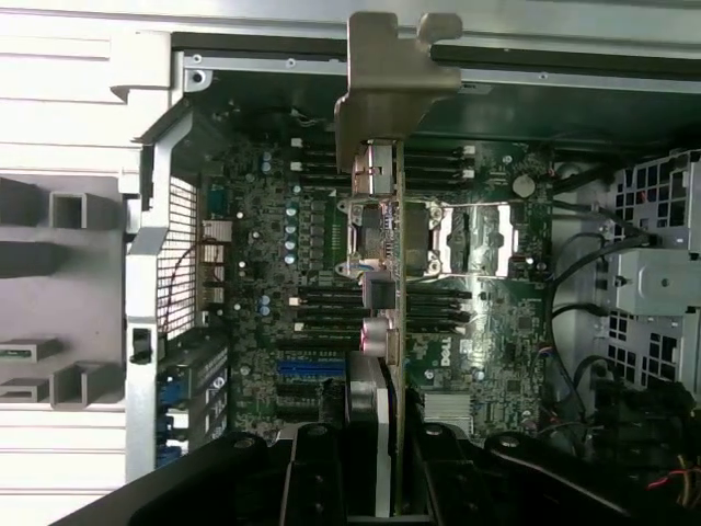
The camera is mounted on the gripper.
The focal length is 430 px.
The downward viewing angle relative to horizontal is 89°.
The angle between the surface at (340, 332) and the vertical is 88°.
